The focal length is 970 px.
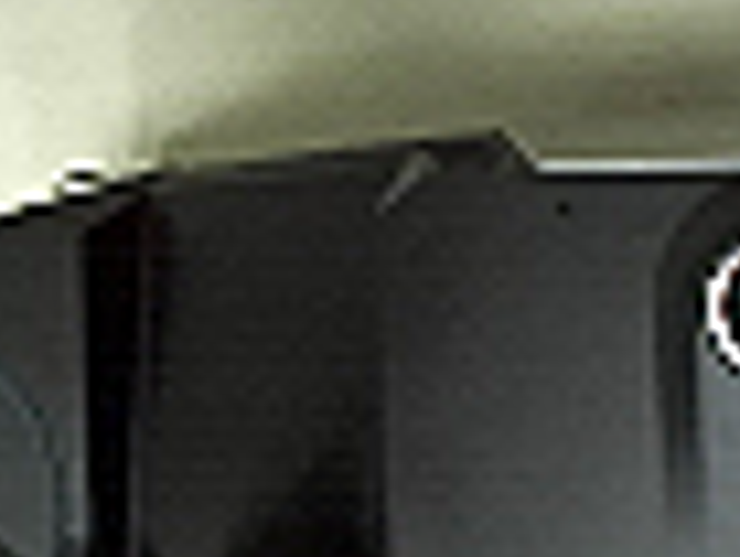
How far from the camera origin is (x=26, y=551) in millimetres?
558

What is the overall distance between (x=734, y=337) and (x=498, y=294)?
9.5 cm

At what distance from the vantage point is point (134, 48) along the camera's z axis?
2.767 feet

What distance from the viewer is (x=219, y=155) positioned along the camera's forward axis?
0.81m

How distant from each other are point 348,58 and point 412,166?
33.2 centimetres

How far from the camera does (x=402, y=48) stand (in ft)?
2.32

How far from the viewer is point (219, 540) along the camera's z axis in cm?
52.3

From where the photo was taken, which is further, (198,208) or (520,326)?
(198,208)

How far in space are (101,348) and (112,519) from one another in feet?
0.31

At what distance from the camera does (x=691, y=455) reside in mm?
351

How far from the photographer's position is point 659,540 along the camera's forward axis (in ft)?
1.18

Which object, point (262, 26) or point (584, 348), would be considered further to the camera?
point (262, 26)

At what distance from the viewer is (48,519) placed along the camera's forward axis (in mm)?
547

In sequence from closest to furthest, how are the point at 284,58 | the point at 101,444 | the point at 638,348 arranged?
the point at 638,348 < the point at 101,444 < the point at 284,58

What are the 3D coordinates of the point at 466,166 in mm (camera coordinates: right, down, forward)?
(41, -47, 402)

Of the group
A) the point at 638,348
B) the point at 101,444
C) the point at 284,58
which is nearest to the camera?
the point at 638,348

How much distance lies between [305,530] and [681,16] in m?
0.39

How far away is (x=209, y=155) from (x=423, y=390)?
0.46 metres

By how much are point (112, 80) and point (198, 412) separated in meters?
0.43

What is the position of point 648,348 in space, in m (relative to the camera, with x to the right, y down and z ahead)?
(0.104, 0.026, 0.357)

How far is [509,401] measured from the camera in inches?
15.31

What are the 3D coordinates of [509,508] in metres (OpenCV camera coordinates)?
(0.056, 0.093, 0.390)

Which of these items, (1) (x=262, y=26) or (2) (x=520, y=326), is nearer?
(2) (x=520, y=326)
